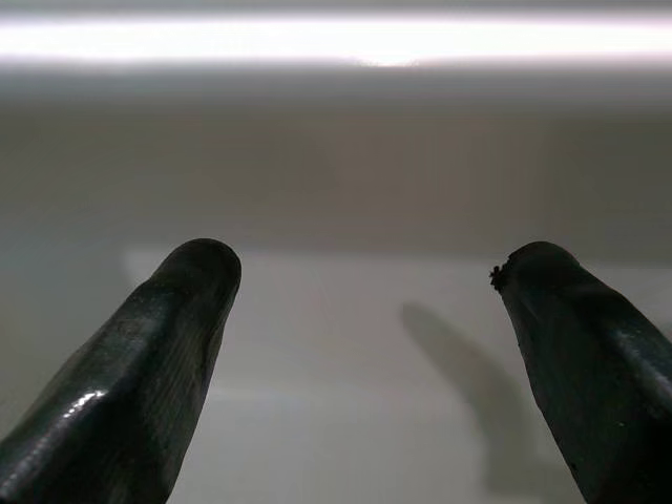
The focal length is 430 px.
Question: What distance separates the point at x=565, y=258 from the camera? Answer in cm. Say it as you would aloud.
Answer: nine centimetres

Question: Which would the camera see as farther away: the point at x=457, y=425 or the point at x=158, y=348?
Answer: the point at x=457, y=425

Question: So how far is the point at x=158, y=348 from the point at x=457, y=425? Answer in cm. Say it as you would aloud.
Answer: twenty centimetres

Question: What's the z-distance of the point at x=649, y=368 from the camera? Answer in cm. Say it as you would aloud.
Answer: six centimetres

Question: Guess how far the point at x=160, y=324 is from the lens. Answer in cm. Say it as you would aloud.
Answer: six centimetres

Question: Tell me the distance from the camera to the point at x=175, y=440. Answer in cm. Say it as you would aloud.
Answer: seven centimetres

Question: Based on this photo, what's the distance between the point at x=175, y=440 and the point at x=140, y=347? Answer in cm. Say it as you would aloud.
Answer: two centimetres

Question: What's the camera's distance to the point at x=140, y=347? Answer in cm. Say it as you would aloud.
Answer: six centimetres

